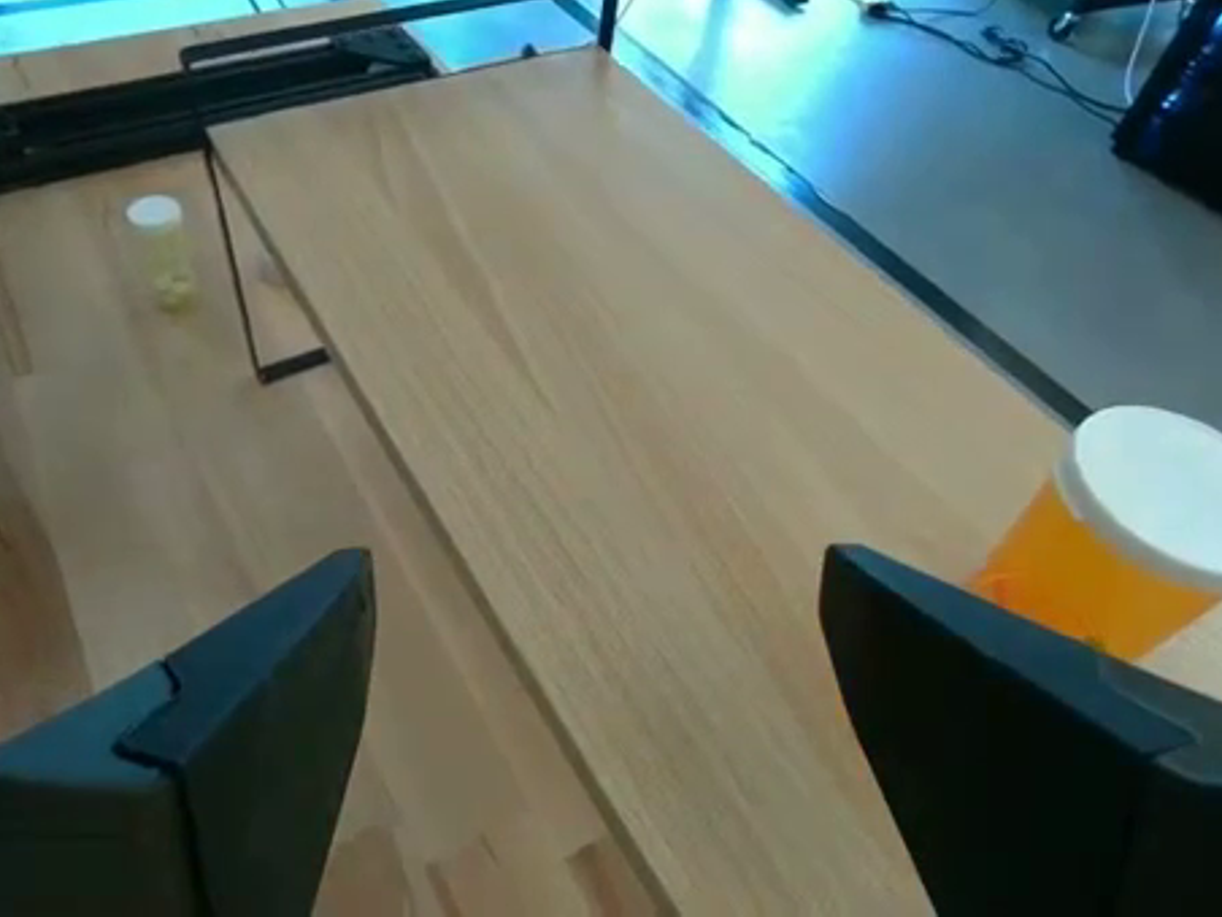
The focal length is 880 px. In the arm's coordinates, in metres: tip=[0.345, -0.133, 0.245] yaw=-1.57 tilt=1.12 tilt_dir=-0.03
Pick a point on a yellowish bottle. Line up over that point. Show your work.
Yellowish bottle: pixel (152, 212)
Going straight down, the gripper lands at: (541, 863)
Gap right in the image ≈ -0.196 m
Gap up in the image ≈ 0.340 m
Image right, in the arm's axes = (cos(yaw), sin(yaw)) = (cos(-1.57), sin(-1.57)) = (0.001, -1.000)
Image up, in the arm's axes = (-sin(yaw), cos(yaw)) = (1.000, 0.001)
Move = gap right * image right + gap up * image up = -0.196 * (0.001, -1.000) + 0.340 * (1.000, 0.001) = (0.340, 0.196) m
New position = tip + move = (0.345, -0.133) + (0.340, 0.196) = (0.685, 0.063) m
Length of the move = sqrt(0.340^2 + 0.196^2) = 0.392 m
Lined up already (within 0.02 m)? 0.392 >= 0.02, so no
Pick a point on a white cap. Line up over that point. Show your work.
White cap: pixel (1169, 488)
Going straight down, the gripper lands at: (541, 863)
Gap right in the image ≈ 0.126 m
Gap up in the image ≈ 0.054 m
Image right, in the arm's axes = (cos(yaw), sin(yaw)) = (cos(-1.57), sin(-1.57)) = (0.001, -1.000)
Image up, in the arm's axes = (-sin(yaw), cos(yaw)) = (1.000, 0.001)
Move = gap right * image right + gap up * image up = 0.126 * (0.001, -1.000) + 0.054 * (1.000, 0.001) = (0.054, -0.126) m
New position = tip + move = (0.345, -0.133) + (0.054, -0.126) = (0.399, -0.259) m
Length of the move = sqrt(0.054^2 + (-0.126)^2) = 0.137 m
Lined up already (within 0.02 m)? 0.137 >= 0.02, so no
